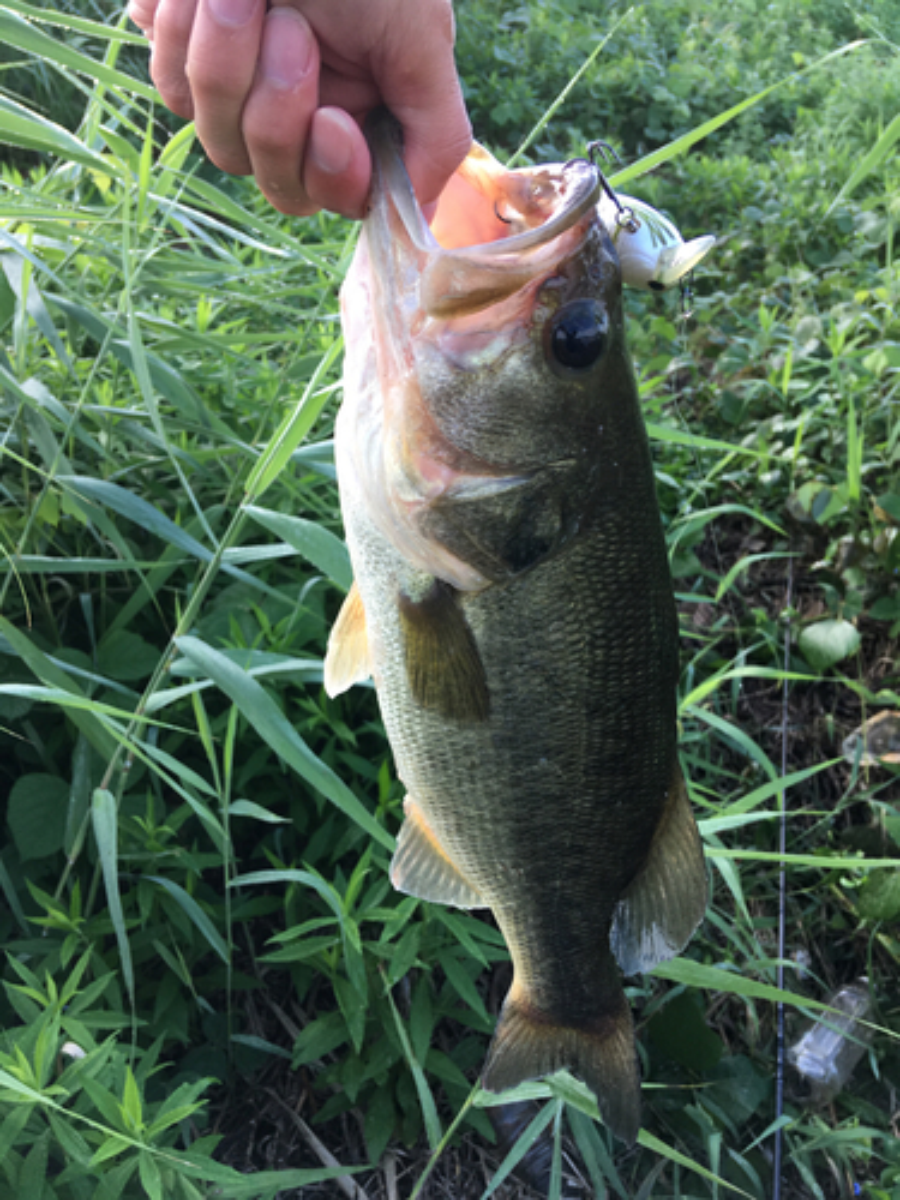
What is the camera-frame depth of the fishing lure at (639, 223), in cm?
38.5
